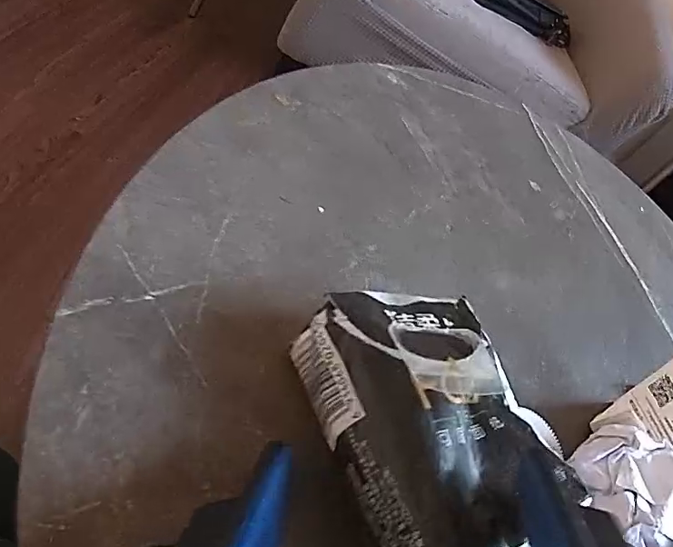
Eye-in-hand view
Pixel (357, 183) and pixel (142, 355): which one is nearer to the camera? Reply in plain English. -> Pixel (142, 355).
Say which is nearer to the lens: pixel (262, 163) or pixel (11, 180). Reply in plain English. -> Pretty sure it's pixel (262, 163).
How far back from pixel (209, 144) is pixel (343, 161) along the optical axis? Reply in plain English. -> I'd say 28 mm.
So how far is pixel (209, 144) from pixel (357, 183)? Reply in plain English. -> Best guess: 56 mm.
I'm wondering how far pixel (383, 386) is from pixel (343, 161). Reply in plain English. -> Roughly 111 mm.
From the camera, how far is pixel (383, 386)? Reply in plain English. -> I'd say 119 mm.
What is the true 3D distance from pixel (262, 163) to pixel (142, 355)? Reply in plain English. -> Estimated: 84 mm.
